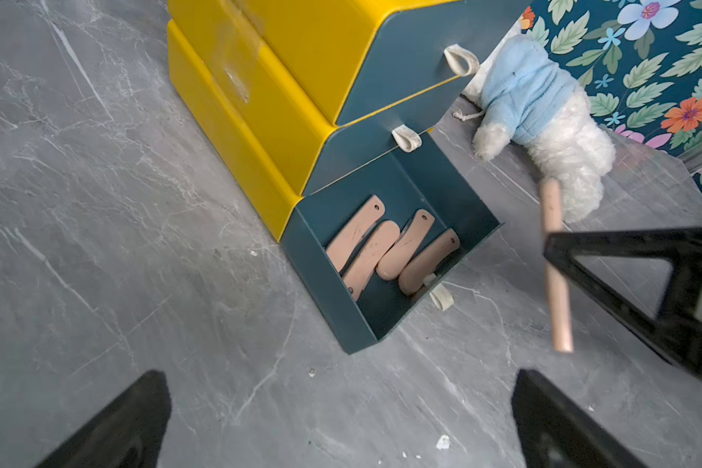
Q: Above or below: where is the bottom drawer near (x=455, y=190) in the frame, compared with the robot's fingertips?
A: In the frame, the bottom drawer near (x=455, y=190) is above the robot's fingertips.
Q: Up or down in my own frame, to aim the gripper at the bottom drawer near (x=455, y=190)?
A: In the end effector's frame, the vertical direction toward the bottom drawer near (x=455, y=190) is down.
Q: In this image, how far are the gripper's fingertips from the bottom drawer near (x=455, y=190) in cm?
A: The bottom drawer near (x=455, y=190) sits 31.8 cm from the gripper's fingertips.
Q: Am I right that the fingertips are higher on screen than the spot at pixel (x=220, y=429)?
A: Yes.
